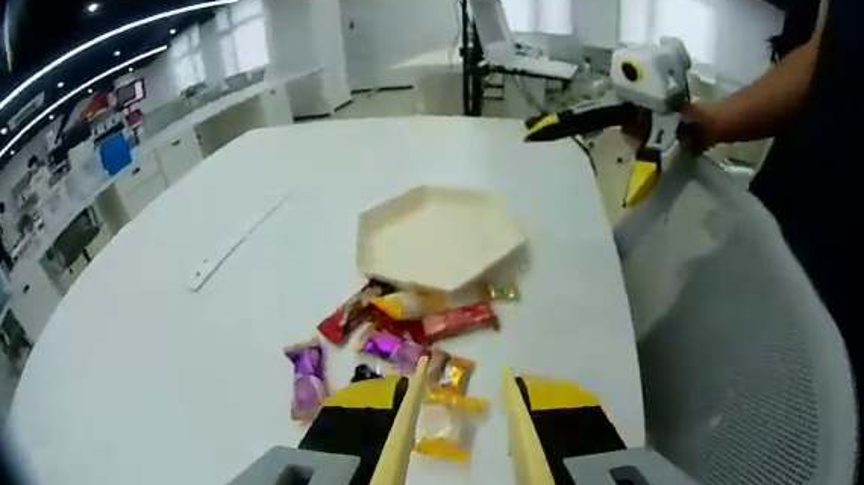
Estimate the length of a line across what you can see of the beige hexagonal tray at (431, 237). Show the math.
Real span ~ 21.3 cm
Edges: (358, 238), (525, 238)
Span in the image = 525 - 358 = 167 px
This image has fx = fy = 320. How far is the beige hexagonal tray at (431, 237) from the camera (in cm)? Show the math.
Depth = focal length * real span / span in the image = 320 * 21.3 / 167 = 40.8 cm
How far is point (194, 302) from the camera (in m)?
0.34
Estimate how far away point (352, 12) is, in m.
3.82
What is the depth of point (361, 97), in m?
4.58
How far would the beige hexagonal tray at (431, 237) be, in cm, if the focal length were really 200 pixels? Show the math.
Depth = focal length * real span / span in the image = 200 * 21.3 / 167 = 25.5 cm
